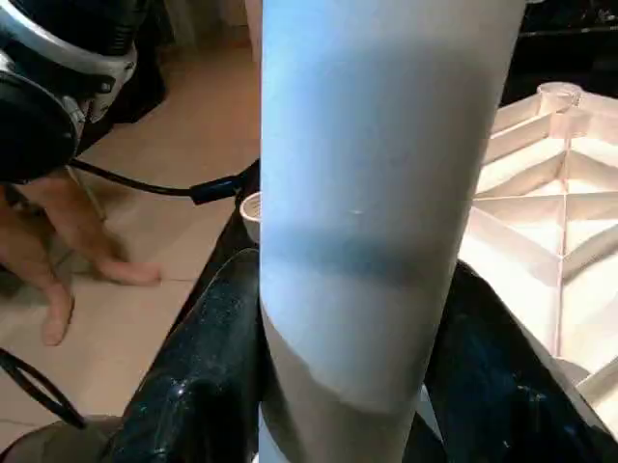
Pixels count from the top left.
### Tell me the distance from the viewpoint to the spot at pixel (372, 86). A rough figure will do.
6 centimeters

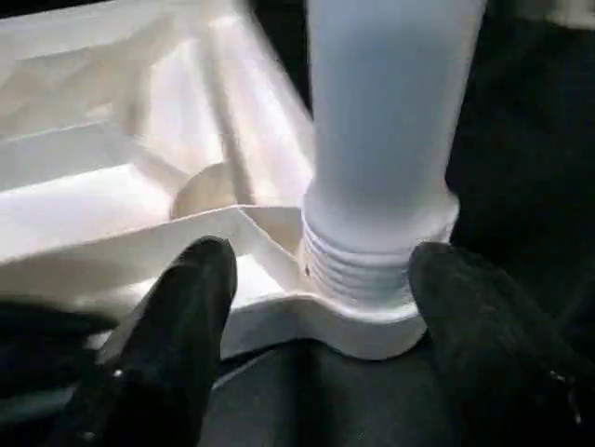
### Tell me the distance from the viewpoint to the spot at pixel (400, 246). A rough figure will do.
11 centimeters

